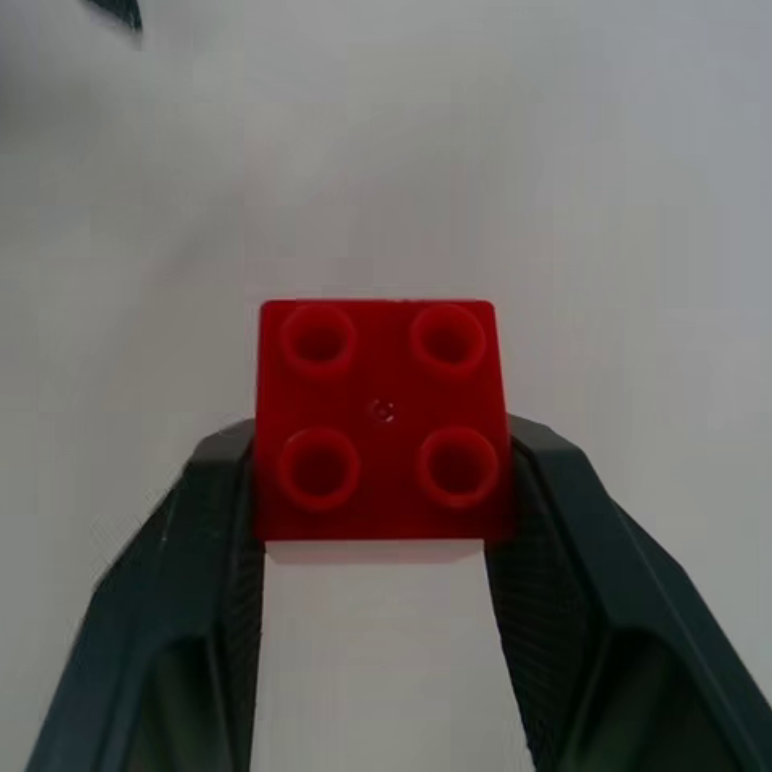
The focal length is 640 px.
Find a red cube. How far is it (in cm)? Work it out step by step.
Pixel: (381, 422)
Opposite edges: (256, 420), (505, 420)
Apparent size = 505 - 256 = 249 px
Physical size: about 3.1 cm
Depth = focal length * physical size / apparent size = 640 * 3.1 / 249 = 8.0 cm
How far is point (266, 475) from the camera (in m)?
0.078
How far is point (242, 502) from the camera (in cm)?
6.9
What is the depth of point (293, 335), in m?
0.083
